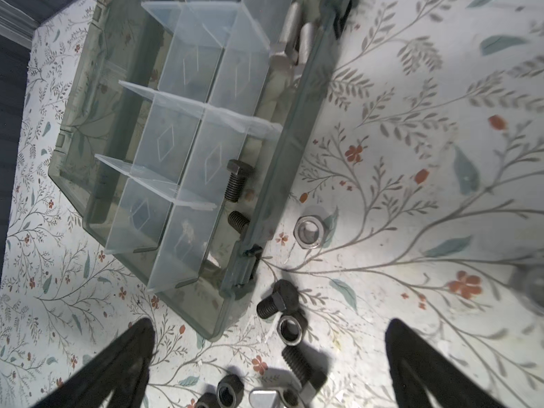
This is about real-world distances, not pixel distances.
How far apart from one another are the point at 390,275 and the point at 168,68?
236mm

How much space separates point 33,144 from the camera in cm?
43.0

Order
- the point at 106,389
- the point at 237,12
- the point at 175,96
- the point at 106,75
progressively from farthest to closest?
the point at 106,75
the point at 175,96
the point at 237,12
the point at 106,389

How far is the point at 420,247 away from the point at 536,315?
62 mm

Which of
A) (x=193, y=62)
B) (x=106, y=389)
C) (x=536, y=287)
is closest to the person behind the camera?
(x=106, y=389)

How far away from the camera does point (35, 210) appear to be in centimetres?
40.3

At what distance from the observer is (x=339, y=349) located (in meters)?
0.175

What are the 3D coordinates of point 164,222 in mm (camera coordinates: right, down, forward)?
(-119, 19, 257)

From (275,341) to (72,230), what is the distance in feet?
1.128

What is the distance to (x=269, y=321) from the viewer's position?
0.659ft

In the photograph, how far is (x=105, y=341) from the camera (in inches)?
11.48

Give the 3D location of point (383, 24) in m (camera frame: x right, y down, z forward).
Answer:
(0.087, -0.131, 0.179)

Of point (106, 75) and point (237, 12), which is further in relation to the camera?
point (106, 75)

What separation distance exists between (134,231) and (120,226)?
0.016 metres

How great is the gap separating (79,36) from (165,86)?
1.132 feet

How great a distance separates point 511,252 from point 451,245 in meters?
0.028

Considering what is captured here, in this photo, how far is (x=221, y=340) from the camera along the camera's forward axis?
220mm

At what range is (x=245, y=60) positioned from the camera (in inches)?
7.33

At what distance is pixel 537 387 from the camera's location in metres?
0.130

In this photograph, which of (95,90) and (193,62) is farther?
(95,90)

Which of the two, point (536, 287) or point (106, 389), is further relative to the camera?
point (536, 287)

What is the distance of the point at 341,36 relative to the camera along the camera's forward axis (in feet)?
0.629

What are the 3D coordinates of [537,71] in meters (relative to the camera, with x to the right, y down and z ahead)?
(0.159, -0.074, 0.139)
